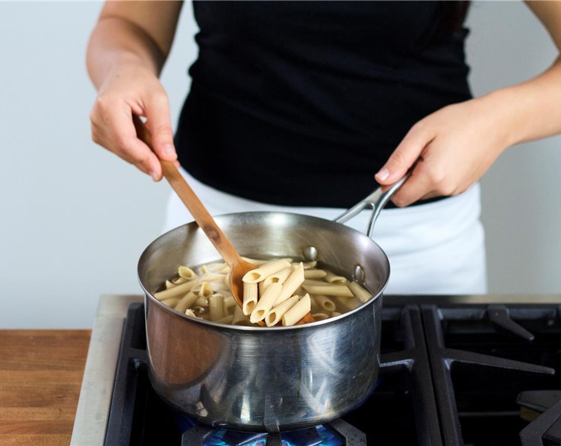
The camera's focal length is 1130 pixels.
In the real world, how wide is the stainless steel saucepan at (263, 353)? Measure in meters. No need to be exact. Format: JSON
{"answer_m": 0.20}
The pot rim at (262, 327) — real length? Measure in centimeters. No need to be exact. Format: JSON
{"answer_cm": 18}
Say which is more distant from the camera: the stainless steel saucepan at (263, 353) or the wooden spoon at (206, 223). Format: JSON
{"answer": "wooden spoon"}
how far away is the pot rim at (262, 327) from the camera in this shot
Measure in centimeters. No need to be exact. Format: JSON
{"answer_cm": 83}
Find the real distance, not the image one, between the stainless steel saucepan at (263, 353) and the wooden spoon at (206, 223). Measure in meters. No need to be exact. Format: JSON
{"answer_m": 0.19}
